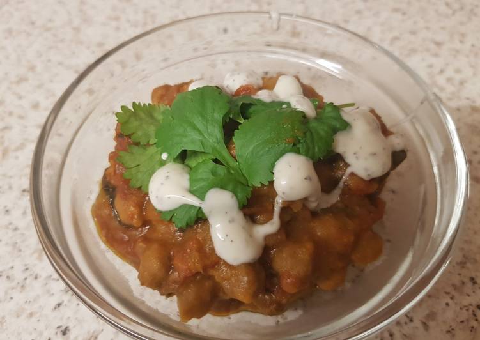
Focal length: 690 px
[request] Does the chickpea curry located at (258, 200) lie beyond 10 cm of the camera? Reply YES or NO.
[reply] YES
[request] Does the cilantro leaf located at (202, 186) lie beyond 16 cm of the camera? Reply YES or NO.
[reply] YES
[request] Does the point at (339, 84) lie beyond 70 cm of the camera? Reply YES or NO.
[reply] NO
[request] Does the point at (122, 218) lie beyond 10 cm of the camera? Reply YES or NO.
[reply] YES
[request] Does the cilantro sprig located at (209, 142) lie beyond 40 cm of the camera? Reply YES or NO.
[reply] NO
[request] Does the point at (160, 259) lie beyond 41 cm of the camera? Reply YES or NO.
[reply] NO
